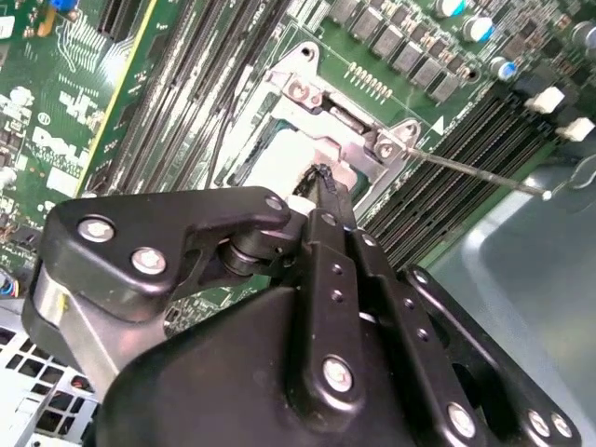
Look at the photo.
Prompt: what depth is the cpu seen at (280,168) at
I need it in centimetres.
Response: About 16.9 cm from the camera.

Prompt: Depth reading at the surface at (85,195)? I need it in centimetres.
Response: About 15.9 cm.

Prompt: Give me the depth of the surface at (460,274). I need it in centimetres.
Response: About 18.8 cm.

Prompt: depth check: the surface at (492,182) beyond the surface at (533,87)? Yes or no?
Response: Yes

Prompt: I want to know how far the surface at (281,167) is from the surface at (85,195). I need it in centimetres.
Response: 8.7 cm or so.

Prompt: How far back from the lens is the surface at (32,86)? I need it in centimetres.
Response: 15.7 cm.

